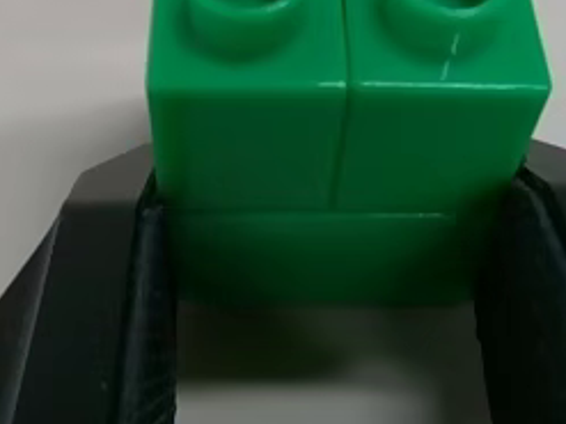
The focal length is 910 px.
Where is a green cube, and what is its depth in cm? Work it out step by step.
Position in the image: (248, 53)
Edge pixels: (154, 11), (342, 11)
Size in pixels = 342 − 154 = 188 px
Real size ≈ 1.6 cm
Distance = focal length × real size ÷ size in pixels = 910 × 1.6 ÷ 188 = 7.7 cm
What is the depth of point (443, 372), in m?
0.091
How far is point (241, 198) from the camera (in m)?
0.084
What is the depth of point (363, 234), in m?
0.088
